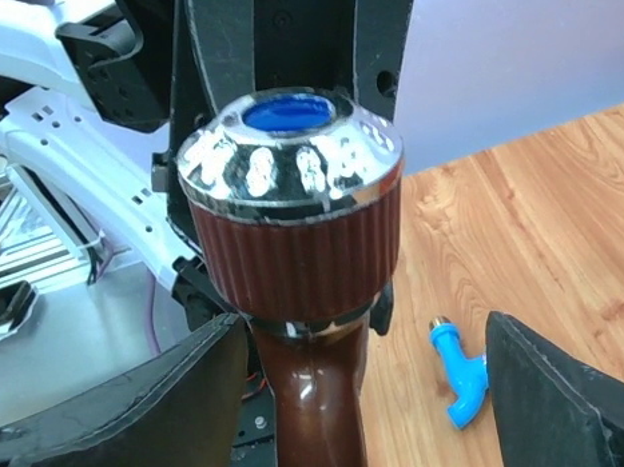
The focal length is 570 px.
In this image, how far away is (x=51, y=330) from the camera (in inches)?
30.26

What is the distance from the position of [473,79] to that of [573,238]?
0.278 m

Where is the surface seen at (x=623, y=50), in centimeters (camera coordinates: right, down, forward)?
(41.1, -24.3, 72.7)

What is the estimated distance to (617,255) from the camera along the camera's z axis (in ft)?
1.715

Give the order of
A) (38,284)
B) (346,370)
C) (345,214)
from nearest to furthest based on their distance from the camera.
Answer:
(345,214)
(346,370)
(38,284)

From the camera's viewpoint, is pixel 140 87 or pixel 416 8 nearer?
pixel 140 87

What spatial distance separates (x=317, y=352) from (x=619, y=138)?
67.3 cm

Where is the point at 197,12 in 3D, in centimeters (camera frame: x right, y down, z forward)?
(-3.3, -6.4, 17.3)

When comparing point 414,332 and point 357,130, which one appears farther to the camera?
point 414,332

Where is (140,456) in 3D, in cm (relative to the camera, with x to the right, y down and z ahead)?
(-2.4, 3.2, 8.3)

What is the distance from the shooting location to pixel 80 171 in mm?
490

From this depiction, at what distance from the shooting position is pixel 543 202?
621 mm

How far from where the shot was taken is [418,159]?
2.632 ft

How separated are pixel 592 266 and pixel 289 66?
43.3cm

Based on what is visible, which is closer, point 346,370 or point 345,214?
point 345,214

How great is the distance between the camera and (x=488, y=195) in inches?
26.11

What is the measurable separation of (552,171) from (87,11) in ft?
1.688

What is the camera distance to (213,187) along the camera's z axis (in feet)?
0.313

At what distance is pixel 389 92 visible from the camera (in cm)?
19.2

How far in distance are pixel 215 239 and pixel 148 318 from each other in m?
0.645

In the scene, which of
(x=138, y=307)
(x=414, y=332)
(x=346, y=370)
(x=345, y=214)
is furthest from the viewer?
(x=138, y=307)

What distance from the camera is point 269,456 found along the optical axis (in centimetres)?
48.8
